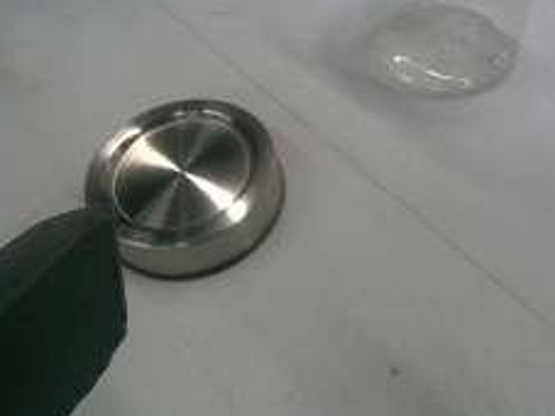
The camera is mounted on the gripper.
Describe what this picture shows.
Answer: A round, silver metal object that looks like a lid sits on a pale surface, with a dark gripper finger at the left and a clear, shiny object at the upper right.
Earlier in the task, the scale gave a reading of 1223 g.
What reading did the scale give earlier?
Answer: 1223 g
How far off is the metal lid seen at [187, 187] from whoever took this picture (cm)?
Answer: 19.8cm from the camera.
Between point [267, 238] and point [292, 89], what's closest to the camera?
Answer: The closer one is point [267, 238].
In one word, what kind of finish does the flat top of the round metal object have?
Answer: Brushed
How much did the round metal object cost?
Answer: Can't tell from the photo.
